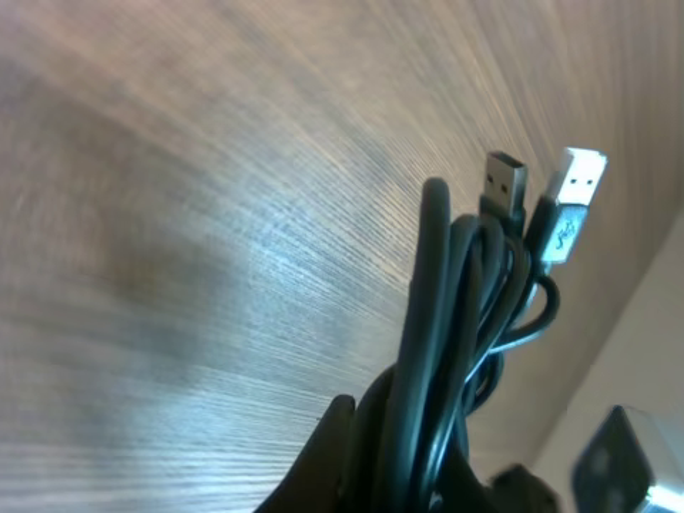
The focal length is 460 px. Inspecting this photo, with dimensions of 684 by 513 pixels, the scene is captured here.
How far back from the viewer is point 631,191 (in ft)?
1.776

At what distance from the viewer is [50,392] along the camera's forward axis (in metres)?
0.188

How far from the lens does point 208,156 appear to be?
0.189 m

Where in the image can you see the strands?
(459,321)

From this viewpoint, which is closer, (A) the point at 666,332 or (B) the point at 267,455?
(B) the point at 267,455

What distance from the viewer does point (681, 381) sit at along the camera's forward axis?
0.702m

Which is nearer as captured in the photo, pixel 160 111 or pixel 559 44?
pixel 160 111

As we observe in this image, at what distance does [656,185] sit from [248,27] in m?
0.633

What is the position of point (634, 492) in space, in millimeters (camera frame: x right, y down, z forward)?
(94, 76, 139)

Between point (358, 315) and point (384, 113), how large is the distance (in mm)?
124

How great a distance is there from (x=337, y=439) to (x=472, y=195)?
273 millimetres

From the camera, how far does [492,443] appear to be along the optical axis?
0.573 meters

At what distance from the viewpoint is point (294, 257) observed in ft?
0.781

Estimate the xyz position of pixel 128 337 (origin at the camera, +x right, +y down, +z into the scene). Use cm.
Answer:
(-8.7, 3.3, 19.9)

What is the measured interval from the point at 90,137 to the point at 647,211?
69.1 centimetres

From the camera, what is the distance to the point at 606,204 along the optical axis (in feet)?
1.642

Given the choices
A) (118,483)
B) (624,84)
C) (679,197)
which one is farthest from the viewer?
(679,197)

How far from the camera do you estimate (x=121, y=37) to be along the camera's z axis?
155 mm
